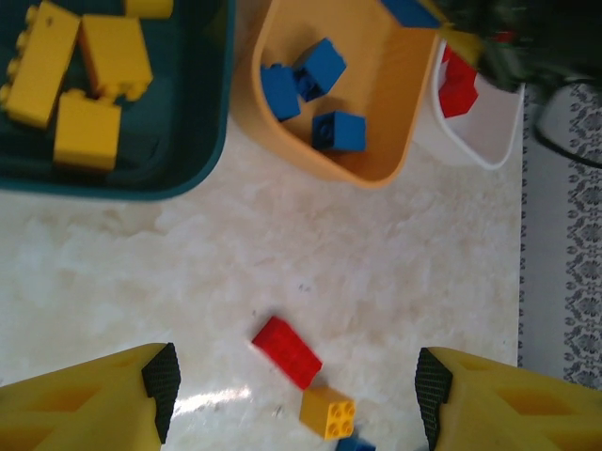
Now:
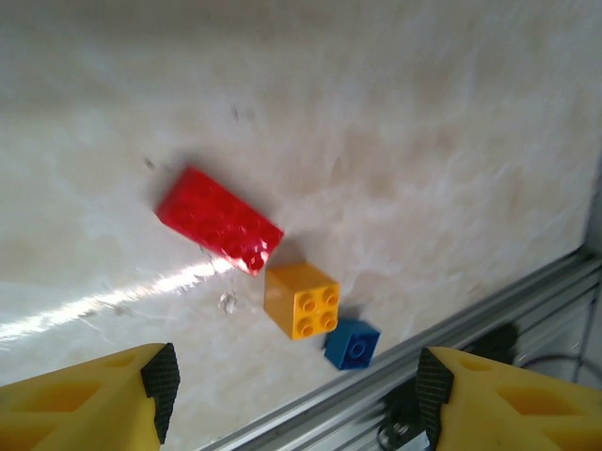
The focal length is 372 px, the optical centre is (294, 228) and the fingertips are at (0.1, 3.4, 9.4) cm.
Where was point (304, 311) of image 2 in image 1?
[334, 417]
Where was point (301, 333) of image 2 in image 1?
[331, 434]
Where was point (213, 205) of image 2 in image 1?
[288, 341]
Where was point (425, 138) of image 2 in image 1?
[402, 307]
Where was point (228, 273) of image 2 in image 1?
[282, 390]
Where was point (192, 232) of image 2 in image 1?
[274, 357]
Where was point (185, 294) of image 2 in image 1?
[256, 401]
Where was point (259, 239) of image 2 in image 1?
[309, 365]
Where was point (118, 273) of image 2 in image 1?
[223, 381]
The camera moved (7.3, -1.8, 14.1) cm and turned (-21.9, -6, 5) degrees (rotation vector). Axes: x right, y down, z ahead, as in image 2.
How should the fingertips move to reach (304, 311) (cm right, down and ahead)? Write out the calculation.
In image 1: (334, 417)
Lens distortion: small
With the camera's turn undone = (334, 417) rotated by (21.9, 6, -5) degrees = (377, 257)
Disparity in x = 377 - 304 = 73 px
Pixels from centre = 377 - 294 = 83 px
Depth = (focal length * move right - pixels from centre * move ahead) / disparity = (372 * 7.3 - 83 * 14.1) / 73 = (2715.6 - 1170.3) / 73 = 1545.3 / 73 = 21.2 cm
Right of the camera = (x - centre x) * depth / focal length = (304 - 294) * 21.2 / 372 = 0.6 cm
Down from the camera = (y - centre y) * depth / focal length = (311 - 228) * 21.2 / 372 = 4.7 cm
From the fingertips = (right, down, depth) - fingertips = (0.6, 4.7, 21.2) - (0.1, 3.4, 9.4) = (0.5, 1.3, 11.8) cm
Between the fingers? no
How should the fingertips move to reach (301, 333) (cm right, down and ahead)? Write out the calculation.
In image 1: (331, 434)
Lens distortion: small
With the camera's turn undone = (331, 434) rotated by (21.9, 6, -5) degrees = (375, 271)
Disparity in x = 375 - 301 = 74 px
Pixels from centre = 375 - 294 = 81 px
Depth = (focal length * move right - pixels from centre * move ahead) / disparity = (372 * 7.3 - 81 * 14.1) / 74 = (2715.6 - 1142.1) / 74 = 1573.5 / 74 = 21.3 cm
Right of the camera = (x - centre x) * depth / focal length = (301 - 294) * 21.3 / 372 = 0.4 cm
Down from the camera = (y - centre y) * depth / focal length = (333 - 228) * 21.3 / 372 = 6.0 cm
From the fingertips = (right, down, depth) - fingertips = (0.4, 6.0, 21.3) - (0.1, 3.4, 9.4) = (0.3, 2.6, 11.9) cm
Between the fingers? no
